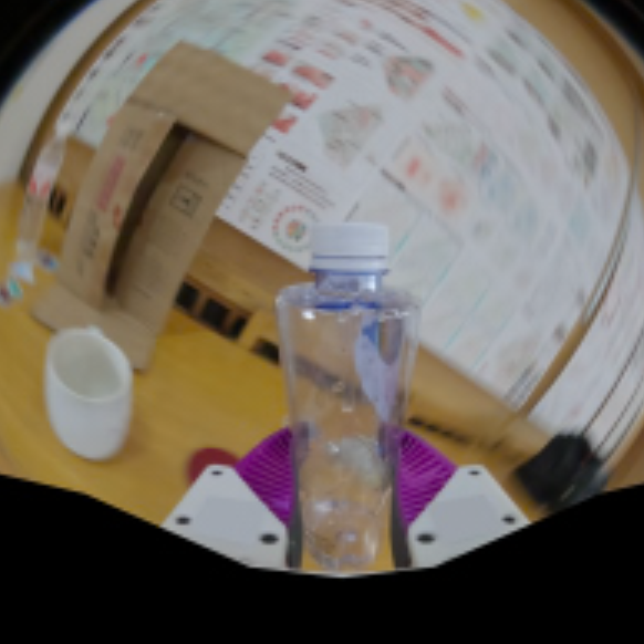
the spot at pixel <313, 137> camera range ... 457mm
far object the spot at pixel <353, 164> vs the spot at pixel <453, 243> ... the spot at pixel <453, 243>
the spot at pixel <579, 297> distance from lens ... 659mm
the spot at pixel <529, 469> distance from viewpoint ... 673mm
the spot at pixel <147, 224> observed depth ... 352mm
